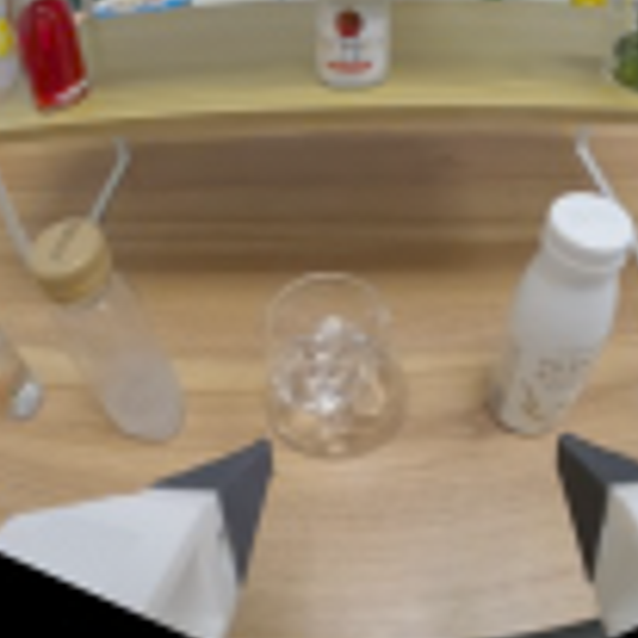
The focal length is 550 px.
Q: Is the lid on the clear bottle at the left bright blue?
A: No, it's tan, like wood.
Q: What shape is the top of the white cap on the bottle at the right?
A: Round
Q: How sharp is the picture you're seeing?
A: The picture is blurry, with fine details such as printed text hard to make out.
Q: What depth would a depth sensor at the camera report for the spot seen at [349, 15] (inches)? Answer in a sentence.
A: The distance from the camera to the spot seen at [349, 15] is 9.3 inches.
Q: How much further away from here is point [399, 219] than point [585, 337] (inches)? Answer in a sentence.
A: The offset in depth of point [399, 219] relative to point [585, 337] is 8.4 inches.
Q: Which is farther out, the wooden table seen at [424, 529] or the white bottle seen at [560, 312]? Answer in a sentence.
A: Seen from the camera, of the wooden table seen at [424, 529] and the white bottle seen at [560, 312] the further one is the wooden table.
